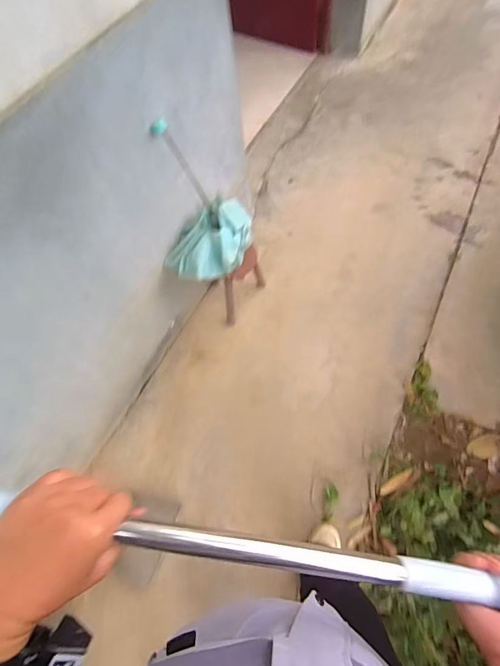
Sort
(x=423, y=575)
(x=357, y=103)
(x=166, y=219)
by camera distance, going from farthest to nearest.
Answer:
(x=357, y=103) > (x=166, y=219) > (x=423, y=575)

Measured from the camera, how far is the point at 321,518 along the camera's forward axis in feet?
4.04

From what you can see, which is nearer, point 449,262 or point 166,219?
point 166,219

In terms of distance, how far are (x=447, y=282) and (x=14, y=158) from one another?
5.262 feet

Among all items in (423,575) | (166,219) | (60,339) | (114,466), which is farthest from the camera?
(114,466)

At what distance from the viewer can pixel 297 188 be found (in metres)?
1.87

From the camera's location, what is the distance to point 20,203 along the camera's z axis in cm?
76.4

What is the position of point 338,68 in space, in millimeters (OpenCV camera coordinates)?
(572, -1706, 2338)

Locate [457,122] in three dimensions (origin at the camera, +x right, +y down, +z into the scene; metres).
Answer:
(1.101, -1.117, 1.929)

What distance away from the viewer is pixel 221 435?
1.36 metres

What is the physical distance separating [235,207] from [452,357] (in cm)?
101.9

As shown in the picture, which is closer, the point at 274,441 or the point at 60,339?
the point at 60,339

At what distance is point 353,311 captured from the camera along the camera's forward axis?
61.39 inches

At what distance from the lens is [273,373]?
1437mm

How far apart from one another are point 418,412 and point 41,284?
1.31 metres

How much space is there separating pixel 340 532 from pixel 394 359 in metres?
0.67

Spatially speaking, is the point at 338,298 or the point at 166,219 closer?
the point at 166,219

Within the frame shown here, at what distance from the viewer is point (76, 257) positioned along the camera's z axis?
37.11 inches

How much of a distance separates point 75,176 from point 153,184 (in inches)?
10.43

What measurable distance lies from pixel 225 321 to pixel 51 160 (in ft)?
2.88

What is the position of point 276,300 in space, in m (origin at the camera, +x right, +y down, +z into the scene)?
(0.116, -0.142, 1.593)

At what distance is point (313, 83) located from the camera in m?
2.29

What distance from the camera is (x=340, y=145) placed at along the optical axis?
6.564 feet
